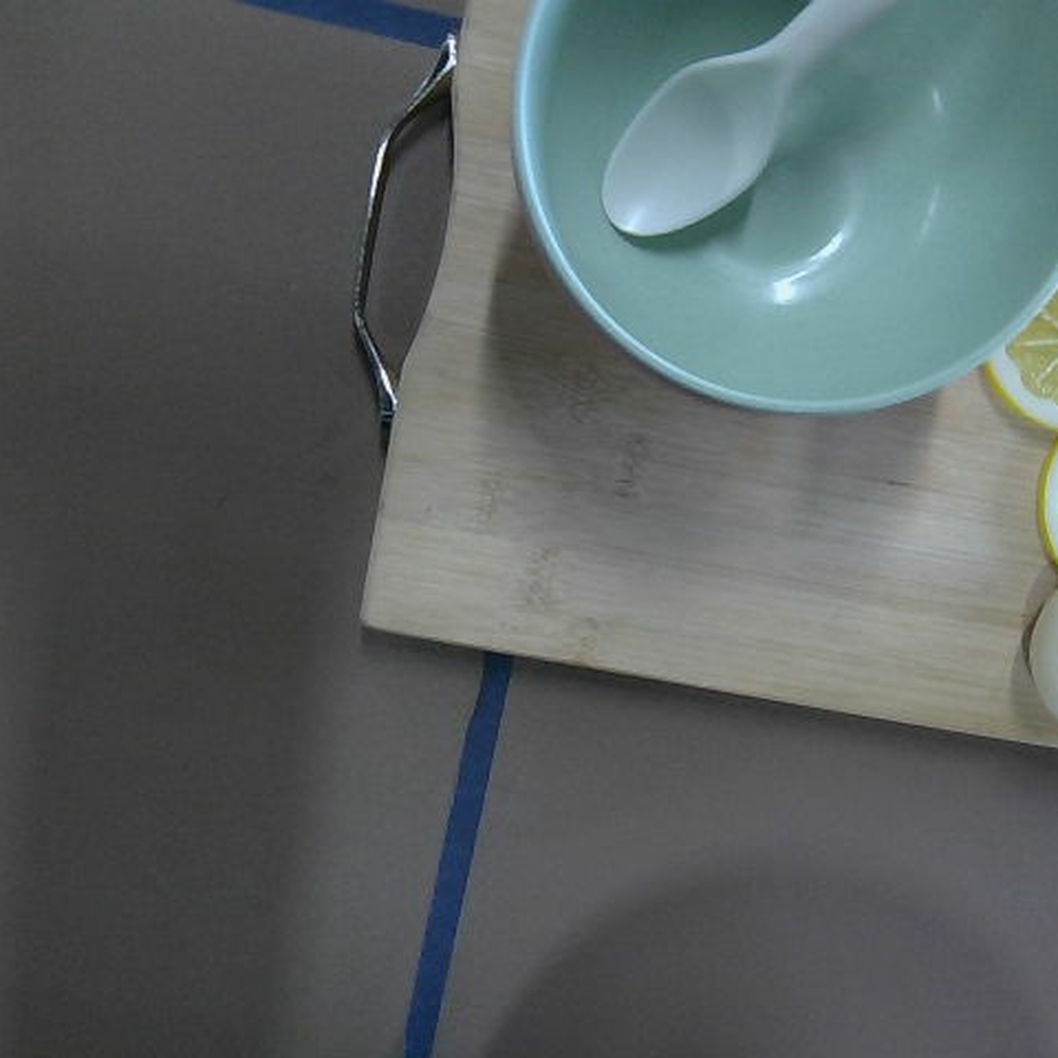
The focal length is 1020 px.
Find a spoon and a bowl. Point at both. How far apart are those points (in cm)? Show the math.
Spoon: at (699, 142), depth ≈ 26.7 cm
Bowl: at (920, 214), depth ≈ 27.1 cm
Offset in the image plane ≈ 6.2 cm
Depth offset = 27.1 - 26.7 = 0.4 cm
Total distance = √(offset in the image plane² + depth offset²) = √(6.2² + 0.4²) = 6.2 cm
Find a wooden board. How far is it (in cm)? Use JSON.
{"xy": [583, 512], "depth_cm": 30.6}
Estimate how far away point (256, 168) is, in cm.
30.1
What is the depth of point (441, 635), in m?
0.306
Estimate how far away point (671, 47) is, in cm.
26.6
